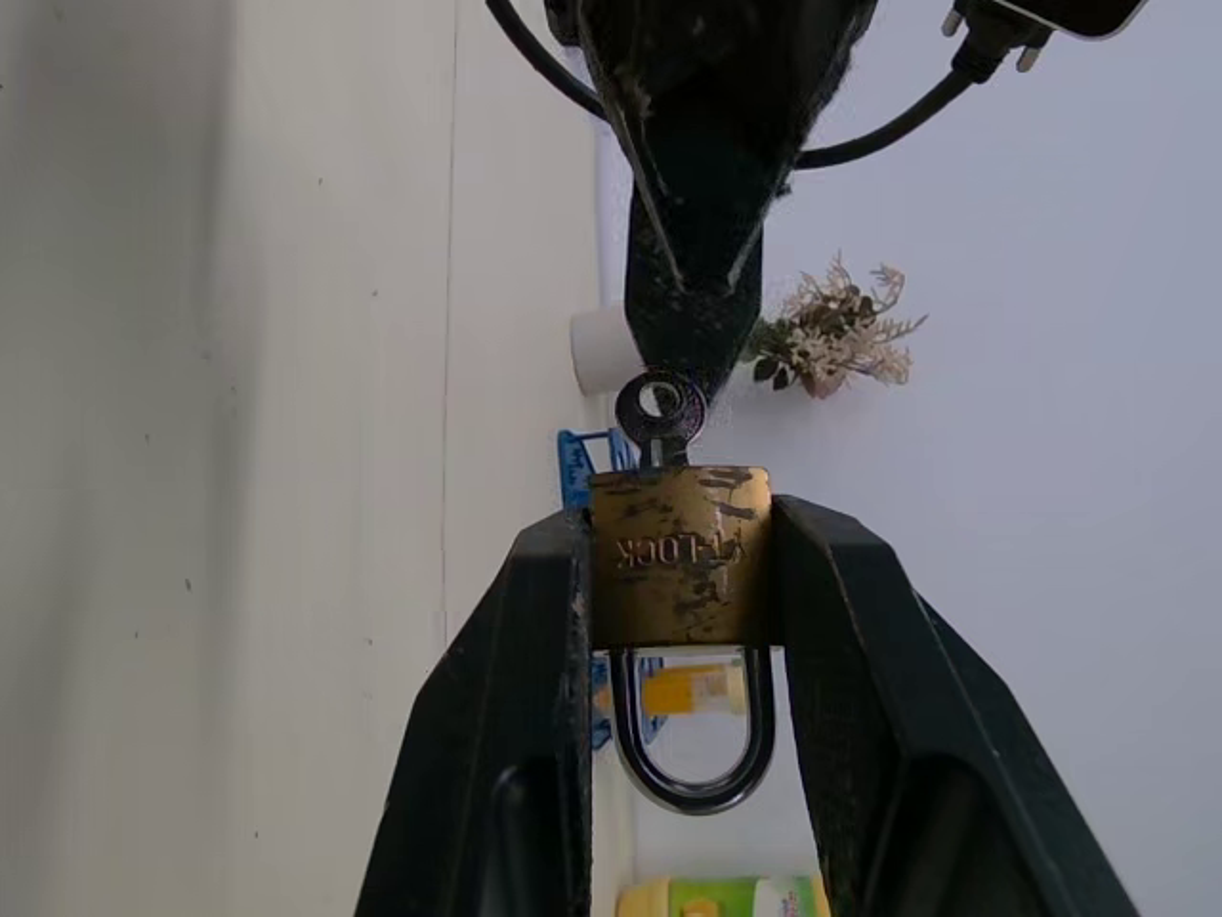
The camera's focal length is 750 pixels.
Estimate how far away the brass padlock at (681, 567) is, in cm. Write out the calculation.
Real size: about 2.2 cm
Opposite edges: (680, 466), (682, 644)
Apparent size = sqrt((682 - 680)^2 + (644 - 466)^2) = 178 px
Depth = focal length * real size / apparent size = 750 * 2.2 / 178 = 9.3 cm
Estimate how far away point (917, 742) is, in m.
0.059
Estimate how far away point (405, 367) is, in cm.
33.7
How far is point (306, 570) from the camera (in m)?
0.243
